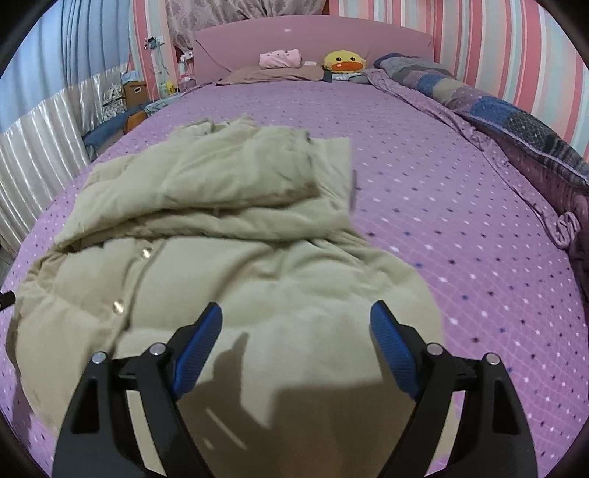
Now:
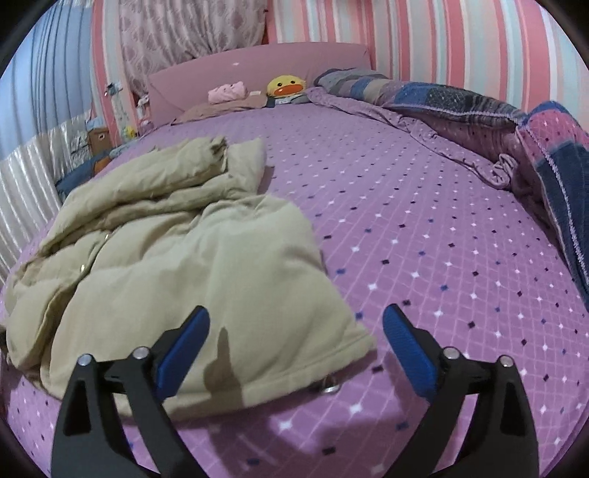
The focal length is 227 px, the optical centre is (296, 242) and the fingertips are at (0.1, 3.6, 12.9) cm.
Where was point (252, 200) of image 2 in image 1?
[366, 253]
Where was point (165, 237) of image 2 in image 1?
[244, 279]
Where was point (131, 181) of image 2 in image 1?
[184, 184]
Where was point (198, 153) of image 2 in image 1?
[290, 161]
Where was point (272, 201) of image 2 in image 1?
[395, 265]
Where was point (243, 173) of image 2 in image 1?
[340, 193]
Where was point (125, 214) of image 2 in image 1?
[174, 227]
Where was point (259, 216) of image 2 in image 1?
[384, 287]
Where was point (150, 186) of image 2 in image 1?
[214, 198]
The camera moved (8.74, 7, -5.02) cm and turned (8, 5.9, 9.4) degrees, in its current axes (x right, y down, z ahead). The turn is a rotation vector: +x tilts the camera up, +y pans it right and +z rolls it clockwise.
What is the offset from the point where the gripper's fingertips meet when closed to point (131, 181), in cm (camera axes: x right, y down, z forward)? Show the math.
Same point in image 1: (184, 184)
Lens distortion: too large to triangulate
Depth ~ 23.1 cm
Right of the camera ~ -21.6 cm
Down from the camera ~ -7.9 cm
Offset = (right, down, depth) - fingertips = (-21.6, -7.9, 23.1) - (0.1, 3.6, 12.9) = (-21.7, -11.5, 10.2) cm
Would closing now pinch that exact spot? no
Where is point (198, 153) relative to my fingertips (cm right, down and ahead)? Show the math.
Same point in image 1: (290, 161)
Lens distortion: too large to triangulate
Depth ~ 25.8 cm
Right of the camera ~ -12.6 cm
Down from the camera ~ -11.5 cm
Offset = (right, down, depth) - fingertips = (-12.6, -11.5, 25.8) - (0.1, 3.6, 12.9) = (-12.7, -15.1, 12.9) cm
Would closing now pinch that exact spot? no
